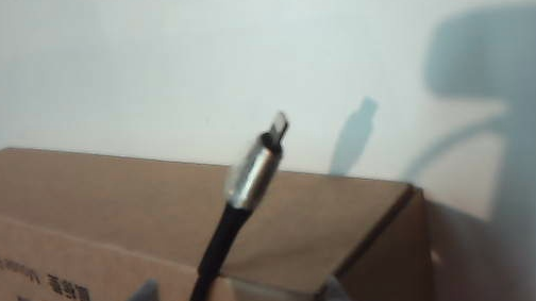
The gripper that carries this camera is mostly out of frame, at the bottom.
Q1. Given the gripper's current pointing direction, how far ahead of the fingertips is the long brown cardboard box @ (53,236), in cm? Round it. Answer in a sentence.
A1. Projected onto the approach axis, the distance from the fingertips to the long brown cardboard box @ (53,236) comes to 7 centimetres.

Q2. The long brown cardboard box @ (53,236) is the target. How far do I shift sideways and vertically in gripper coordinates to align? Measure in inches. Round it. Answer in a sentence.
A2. To line the gripper up with the long brown cardboard box @ (53,236) in its own frame, it should move 3 inches left and 2 inches down.

